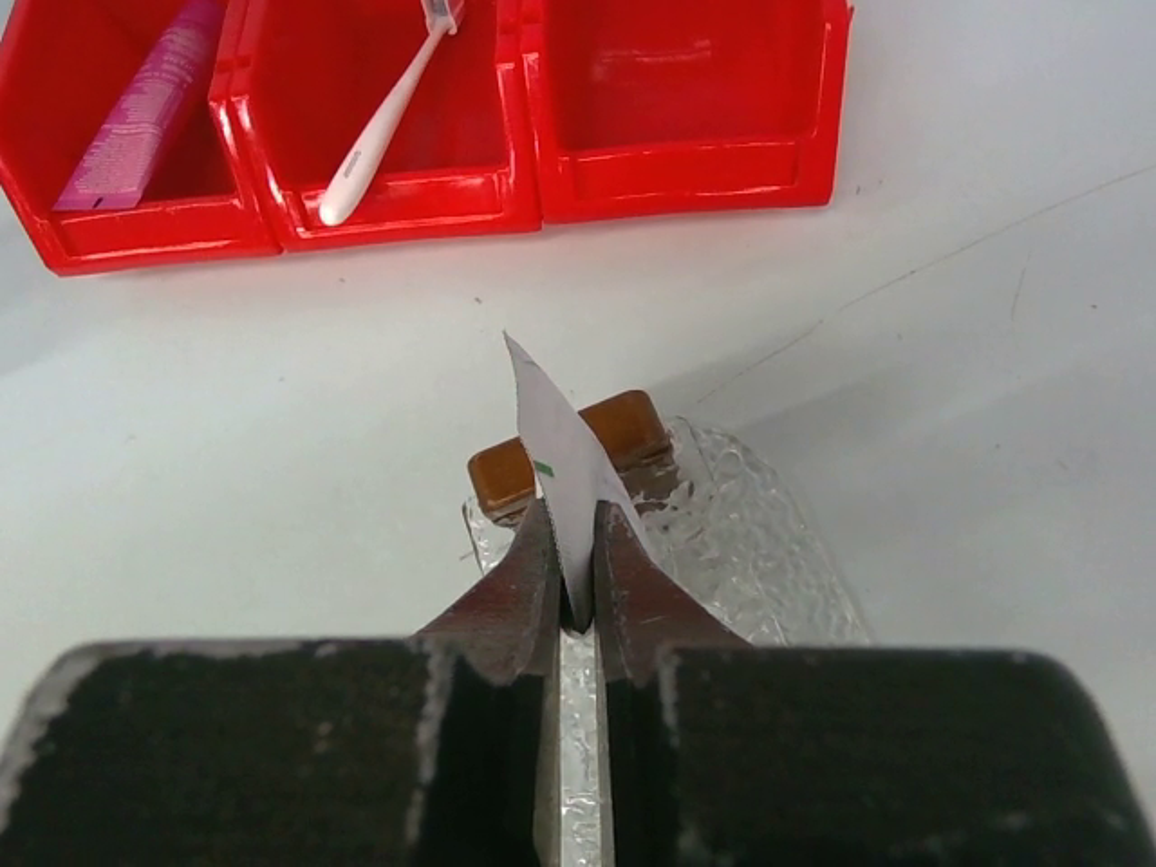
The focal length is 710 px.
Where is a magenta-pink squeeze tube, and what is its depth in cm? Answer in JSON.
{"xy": [111, 179], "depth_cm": 32.8}
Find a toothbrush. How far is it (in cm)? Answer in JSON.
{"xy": [347, 188], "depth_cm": 29.0}
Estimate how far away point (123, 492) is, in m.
0.324
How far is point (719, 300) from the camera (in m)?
0.310
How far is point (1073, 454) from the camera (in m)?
0.266
